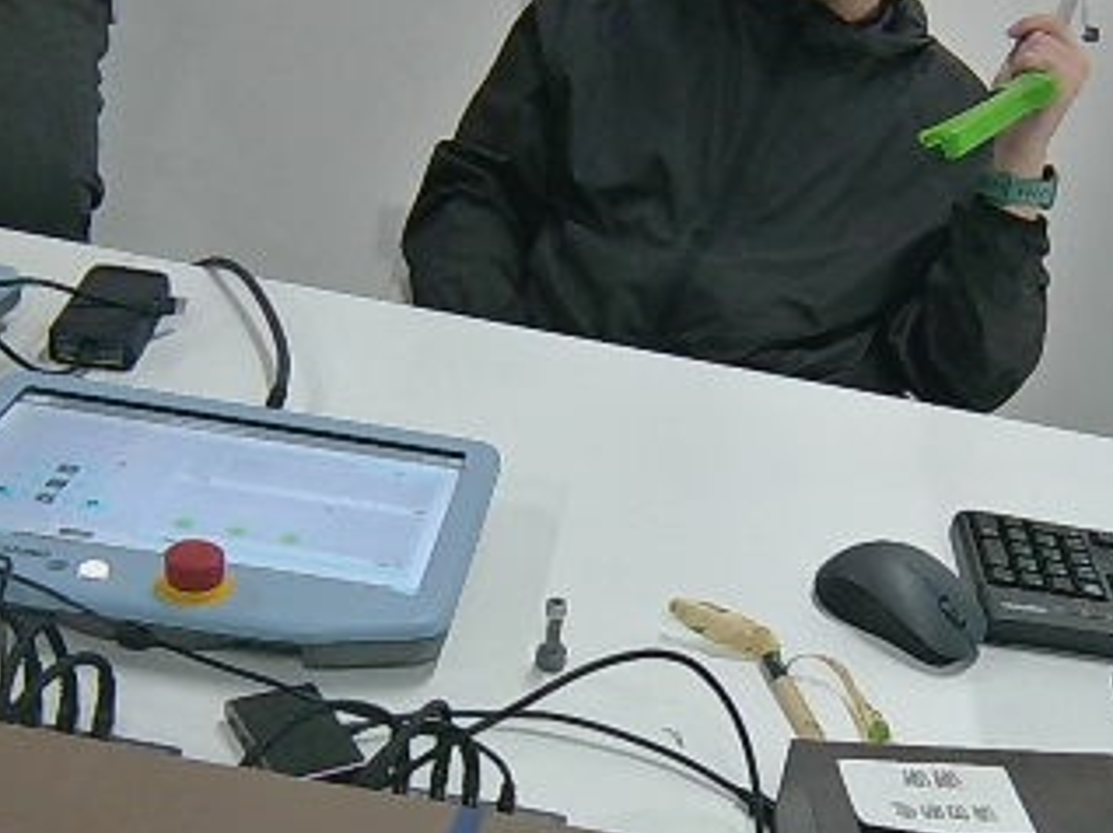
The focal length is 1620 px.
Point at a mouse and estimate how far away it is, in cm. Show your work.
Location: (887, 586)
Edge pixels: (831, 559), (981, 635)
Apparent size = sqrt((981 - 831)^2 + (635 - 559)^2) = 168 px
Real size: about 9.8 cm
Depth = focal length * real size / apparent size = 1620 * 9.8 / 168 = 94.5 cm
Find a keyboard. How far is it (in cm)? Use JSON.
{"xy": [1058, 586], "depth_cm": 99.2}
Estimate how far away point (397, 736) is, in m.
0.644
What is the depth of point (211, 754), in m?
0.747
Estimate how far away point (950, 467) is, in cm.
114.8
